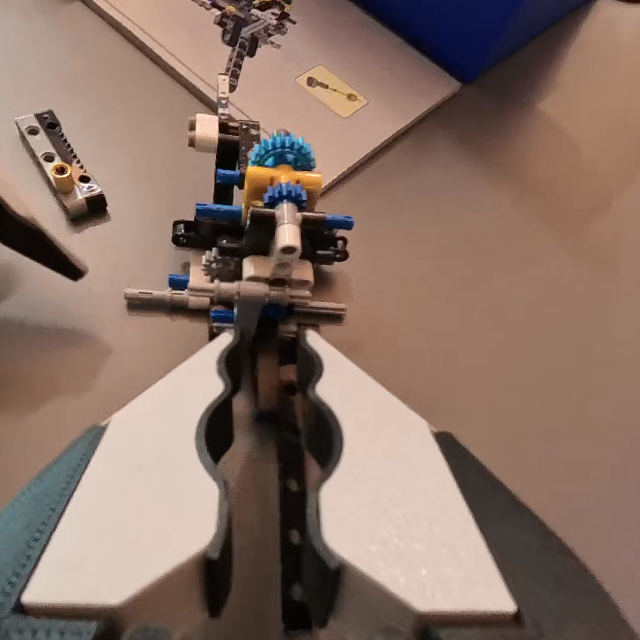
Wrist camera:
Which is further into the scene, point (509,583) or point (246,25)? point (246,25)
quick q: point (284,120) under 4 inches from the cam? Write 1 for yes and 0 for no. 0
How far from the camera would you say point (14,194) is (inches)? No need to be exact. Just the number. 6
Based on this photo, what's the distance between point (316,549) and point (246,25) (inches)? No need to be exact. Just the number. 11
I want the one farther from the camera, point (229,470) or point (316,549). point (229,470)
